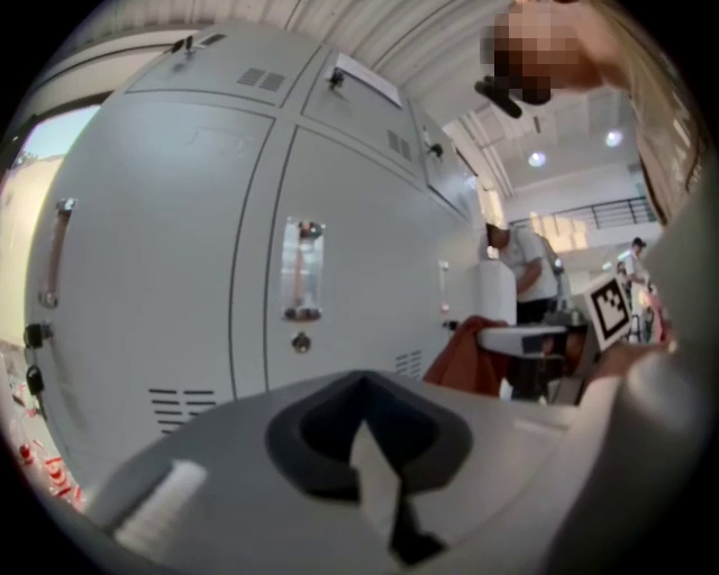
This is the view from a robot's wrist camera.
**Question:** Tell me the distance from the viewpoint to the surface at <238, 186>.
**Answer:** 0.133 metres

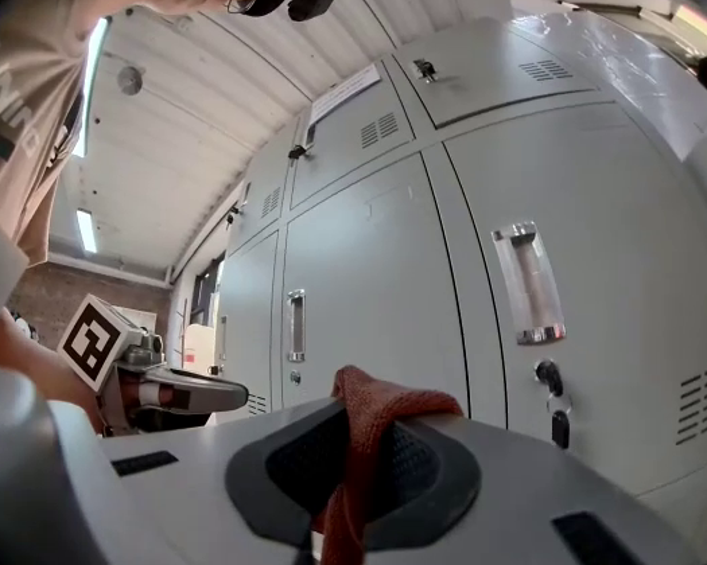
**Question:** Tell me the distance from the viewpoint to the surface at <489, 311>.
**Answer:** 0.156 metres

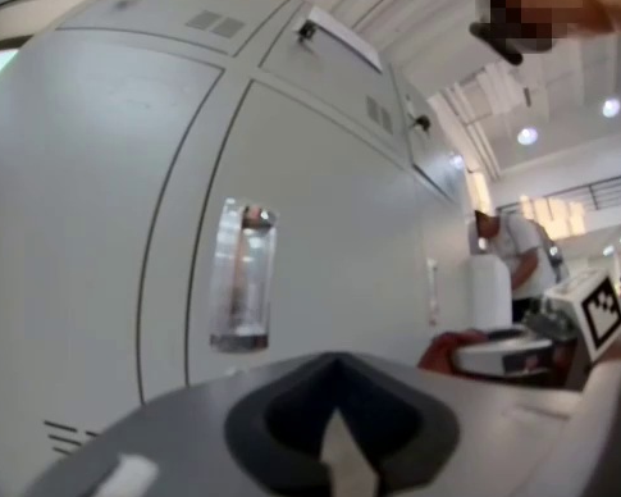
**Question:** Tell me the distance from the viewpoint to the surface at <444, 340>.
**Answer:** 0.150 metres

